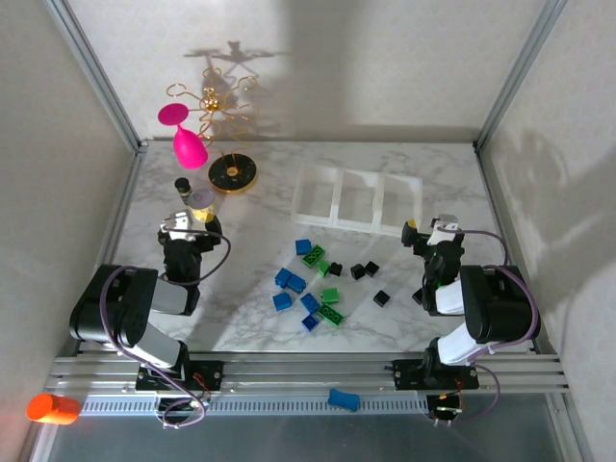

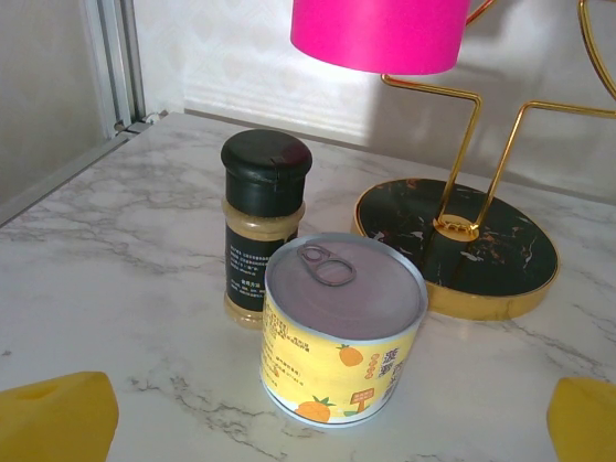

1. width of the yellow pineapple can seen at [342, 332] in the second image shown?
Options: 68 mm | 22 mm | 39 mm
68 mm
